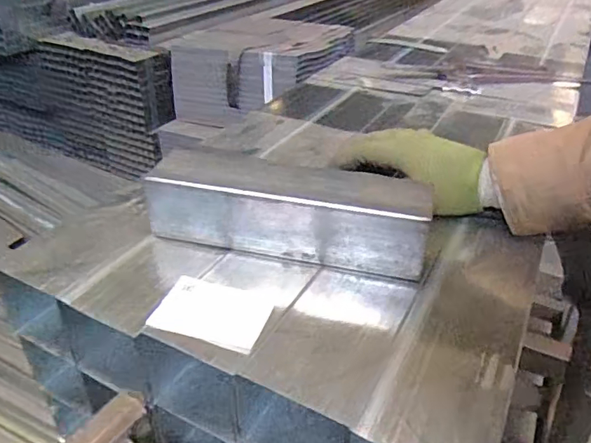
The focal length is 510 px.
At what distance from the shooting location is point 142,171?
2517mm

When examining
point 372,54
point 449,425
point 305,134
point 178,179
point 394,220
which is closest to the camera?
point 449,425

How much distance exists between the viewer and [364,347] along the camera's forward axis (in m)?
0.348

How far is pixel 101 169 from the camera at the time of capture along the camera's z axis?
2675mm

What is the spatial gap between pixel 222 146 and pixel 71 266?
0.246m

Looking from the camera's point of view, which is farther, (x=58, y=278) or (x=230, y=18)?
(x=230, y=18)

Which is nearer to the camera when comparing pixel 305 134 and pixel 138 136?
pixel 305 134

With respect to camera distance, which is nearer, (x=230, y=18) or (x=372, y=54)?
(x=372, y=54)

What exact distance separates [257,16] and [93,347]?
8.381 feet

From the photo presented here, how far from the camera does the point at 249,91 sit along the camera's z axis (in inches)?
71.18

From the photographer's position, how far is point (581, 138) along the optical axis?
41.6cm

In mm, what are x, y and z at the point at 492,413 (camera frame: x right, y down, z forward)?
(120, 117, 307)

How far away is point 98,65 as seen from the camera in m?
2.335

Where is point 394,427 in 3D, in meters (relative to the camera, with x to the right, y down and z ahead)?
(0.058, 0.120, 0.293)

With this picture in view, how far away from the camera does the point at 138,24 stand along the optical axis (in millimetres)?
2336

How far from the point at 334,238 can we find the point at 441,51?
0.728m

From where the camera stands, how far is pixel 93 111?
8.378ft

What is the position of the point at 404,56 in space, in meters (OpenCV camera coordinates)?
(0.205, -0.310, 0.952)

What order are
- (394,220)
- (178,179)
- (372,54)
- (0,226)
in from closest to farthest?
(394,220) < (178,179) < (372,54) < (0,226)

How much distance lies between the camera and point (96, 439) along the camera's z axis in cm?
36.6

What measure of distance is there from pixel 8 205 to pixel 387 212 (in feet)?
8.427

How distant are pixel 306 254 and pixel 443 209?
145 millimetres

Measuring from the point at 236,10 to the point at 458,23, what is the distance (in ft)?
5.915
